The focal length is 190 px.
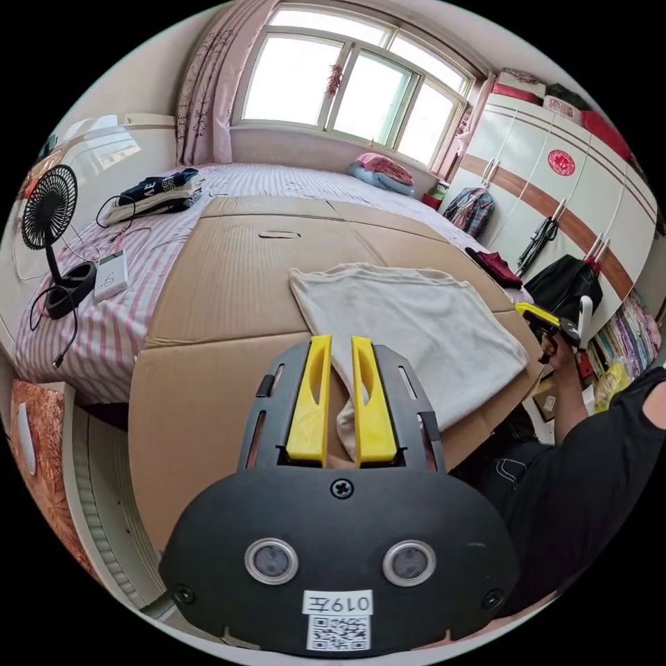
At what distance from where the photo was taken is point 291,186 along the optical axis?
1.216 metres

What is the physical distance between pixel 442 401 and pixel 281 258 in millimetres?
531

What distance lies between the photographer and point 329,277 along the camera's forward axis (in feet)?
1.608

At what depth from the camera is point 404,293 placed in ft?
1.734

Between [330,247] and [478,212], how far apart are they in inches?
117.70

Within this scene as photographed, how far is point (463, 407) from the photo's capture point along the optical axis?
33.4 cm

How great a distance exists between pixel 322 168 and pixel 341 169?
287 mm

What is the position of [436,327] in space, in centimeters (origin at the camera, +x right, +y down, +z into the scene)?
(26.2, -2.6, 47.4)

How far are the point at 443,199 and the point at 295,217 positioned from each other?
3542 millimetres

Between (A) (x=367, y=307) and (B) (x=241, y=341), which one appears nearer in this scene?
(B) (x=241, y=341)

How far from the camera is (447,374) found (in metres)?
0.383

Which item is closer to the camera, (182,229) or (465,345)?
(465,345)

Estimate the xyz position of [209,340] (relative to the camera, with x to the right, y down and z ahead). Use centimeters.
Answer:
(-22.7, 0.7, 30.7)

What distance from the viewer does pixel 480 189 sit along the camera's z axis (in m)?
1.965

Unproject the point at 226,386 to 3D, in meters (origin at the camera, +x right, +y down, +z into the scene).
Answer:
(-0.171, 0.076, 0.270)

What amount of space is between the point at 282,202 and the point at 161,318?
83.5 cm

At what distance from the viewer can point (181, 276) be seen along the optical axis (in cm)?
38.2

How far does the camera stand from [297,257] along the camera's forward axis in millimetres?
532

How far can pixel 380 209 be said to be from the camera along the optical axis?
3.858ft

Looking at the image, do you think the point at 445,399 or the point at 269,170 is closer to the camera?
the point at 445,399

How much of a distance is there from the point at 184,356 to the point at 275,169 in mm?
2403

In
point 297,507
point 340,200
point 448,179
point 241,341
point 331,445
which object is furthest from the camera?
point 448,179

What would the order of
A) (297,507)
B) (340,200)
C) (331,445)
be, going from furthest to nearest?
(340,200) → (331,445) → (297,507)
